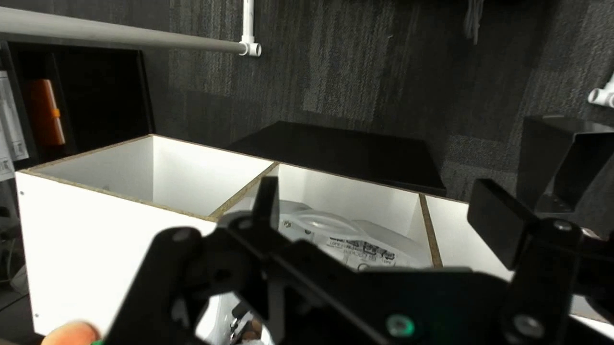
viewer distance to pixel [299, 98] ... 118.3 cm
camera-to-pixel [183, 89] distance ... 128.0 cm
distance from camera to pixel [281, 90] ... 119.1 cm
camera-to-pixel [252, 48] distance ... 111.2 cm
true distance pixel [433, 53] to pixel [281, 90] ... 49.4 cm
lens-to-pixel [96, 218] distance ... 51.1 cm
